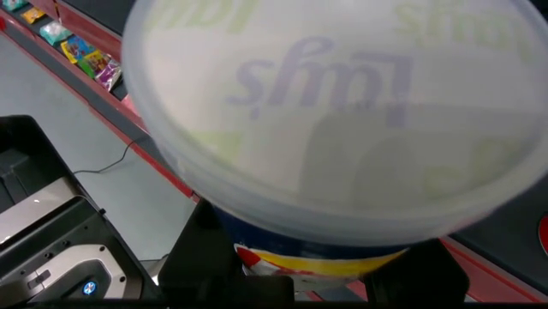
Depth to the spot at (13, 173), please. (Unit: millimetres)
468 mm

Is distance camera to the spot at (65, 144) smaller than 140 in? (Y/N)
Y

